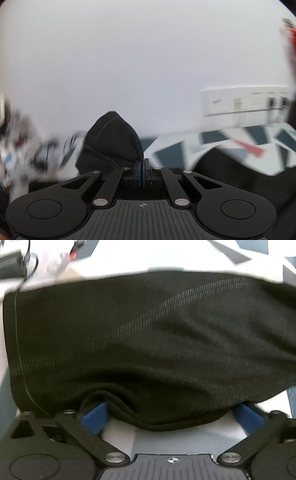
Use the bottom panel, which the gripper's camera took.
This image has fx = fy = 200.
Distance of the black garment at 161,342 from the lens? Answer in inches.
6.2 inches.
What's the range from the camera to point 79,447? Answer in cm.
7.2 centimeters.
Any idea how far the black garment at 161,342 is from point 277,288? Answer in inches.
5.8 inches.
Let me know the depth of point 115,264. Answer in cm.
24.7 centimeters.
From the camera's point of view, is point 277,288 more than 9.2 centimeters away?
Yep.
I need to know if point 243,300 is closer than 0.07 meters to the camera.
Nope.
